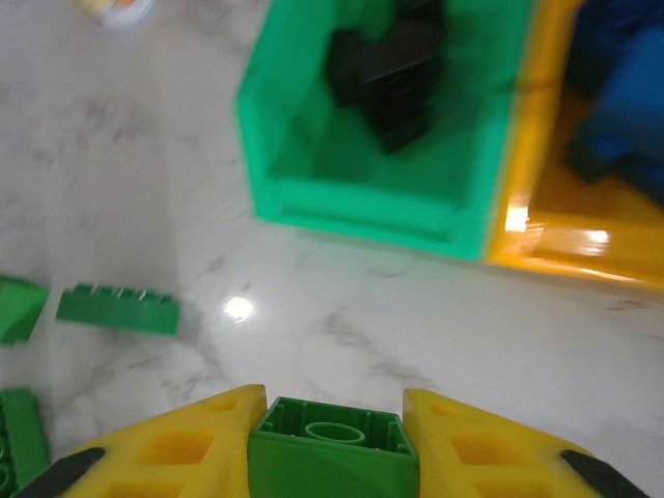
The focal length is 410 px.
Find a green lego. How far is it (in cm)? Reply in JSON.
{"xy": [109, 306], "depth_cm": 23.3}
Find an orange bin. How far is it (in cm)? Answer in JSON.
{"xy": [561, 225], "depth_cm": 16.5}
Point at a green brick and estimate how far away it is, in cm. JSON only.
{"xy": [24, 298], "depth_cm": 27.0}
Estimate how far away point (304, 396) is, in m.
0.223
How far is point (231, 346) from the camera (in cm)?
24.1
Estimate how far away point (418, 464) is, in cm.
7.0
